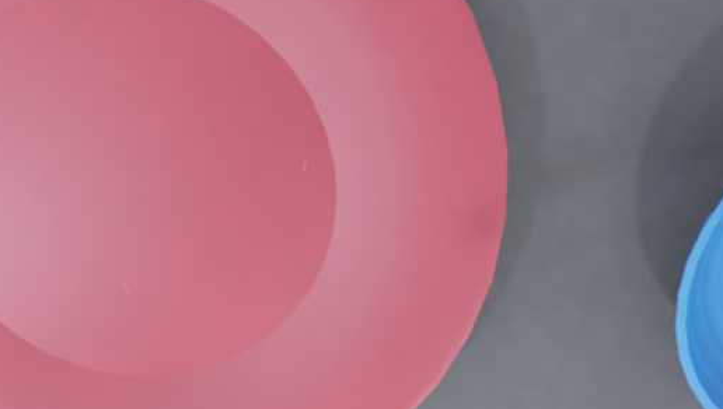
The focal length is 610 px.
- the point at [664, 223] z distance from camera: 0.225 meters
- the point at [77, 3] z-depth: 0.180 meters
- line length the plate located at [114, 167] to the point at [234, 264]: 0.053 meters
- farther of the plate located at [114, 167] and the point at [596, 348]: the point at [596, 348]
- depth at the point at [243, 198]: 0.204 meters
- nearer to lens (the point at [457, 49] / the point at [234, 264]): the point at [457, 49]
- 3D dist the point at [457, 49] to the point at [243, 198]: 0.083 meters
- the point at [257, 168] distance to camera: 0.201 meters
